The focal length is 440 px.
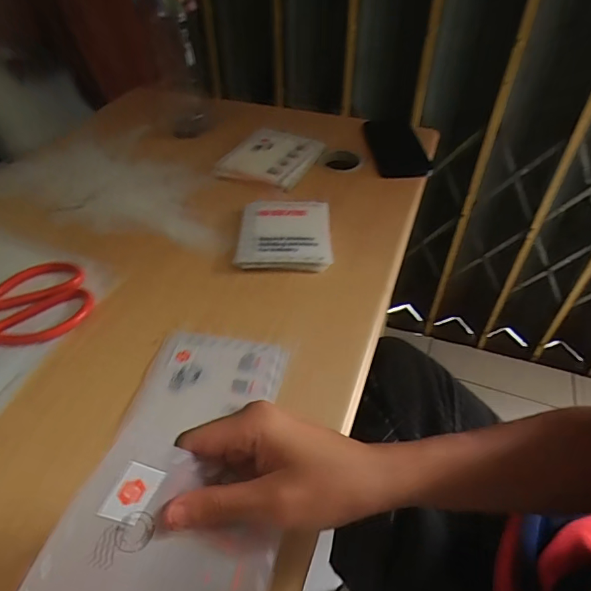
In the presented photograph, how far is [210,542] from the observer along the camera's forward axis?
8.97 inches

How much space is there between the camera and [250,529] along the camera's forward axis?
0.766 feet

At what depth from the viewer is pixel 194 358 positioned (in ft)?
1.321

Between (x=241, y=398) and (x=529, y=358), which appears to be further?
(x=529, y=358)

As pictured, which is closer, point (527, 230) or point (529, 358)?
point (527, 230)

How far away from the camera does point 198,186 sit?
1.953ft

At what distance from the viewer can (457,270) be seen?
3.935 ft

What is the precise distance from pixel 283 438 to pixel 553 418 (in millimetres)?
224

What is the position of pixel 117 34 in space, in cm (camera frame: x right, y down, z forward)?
(-31.6, -46.3, 78.6)

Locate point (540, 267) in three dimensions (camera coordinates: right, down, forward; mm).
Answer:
(615, -69, 1109)

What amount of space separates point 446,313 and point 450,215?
1.222 ft

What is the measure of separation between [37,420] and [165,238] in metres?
0.237

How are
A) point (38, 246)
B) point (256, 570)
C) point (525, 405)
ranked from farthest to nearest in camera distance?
point (525, 405)
point (38, 246)
point (256, 570)

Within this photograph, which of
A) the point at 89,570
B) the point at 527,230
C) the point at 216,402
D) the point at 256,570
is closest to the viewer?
the point at 89,570

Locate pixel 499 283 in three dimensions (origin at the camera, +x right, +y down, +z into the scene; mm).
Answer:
(549, -31, 1194)

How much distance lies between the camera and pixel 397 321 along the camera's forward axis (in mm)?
1431

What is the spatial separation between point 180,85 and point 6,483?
0.621 m

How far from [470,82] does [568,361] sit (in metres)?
0.873

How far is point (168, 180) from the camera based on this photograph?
585mm

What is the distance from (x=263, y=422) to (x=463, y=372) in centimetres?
119.7

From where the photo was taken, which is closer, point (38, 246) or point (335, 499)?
point (335, 499)

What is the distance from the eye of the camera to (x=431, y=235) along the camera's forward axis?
1.159 meters

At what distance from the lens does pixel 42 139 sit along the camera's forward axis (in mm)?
956
